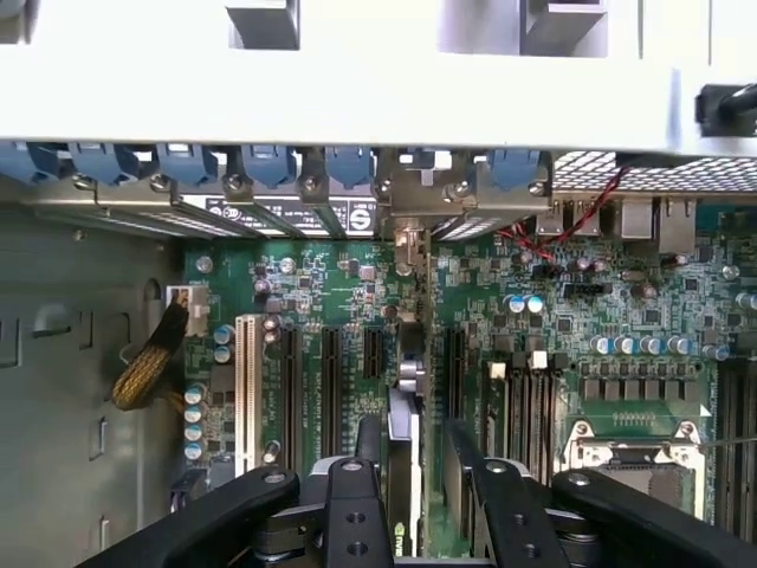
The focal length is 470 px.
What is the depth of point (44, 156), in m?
0.12
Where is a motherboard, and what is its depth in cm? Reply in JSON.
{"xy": [568, 320], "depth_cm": 23.7}
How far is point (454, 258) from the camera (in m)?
0.24
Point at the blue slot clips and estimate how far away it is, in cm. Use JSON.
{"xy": [272, 159], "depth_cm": 11.1}
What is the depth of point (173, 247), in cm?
23.2
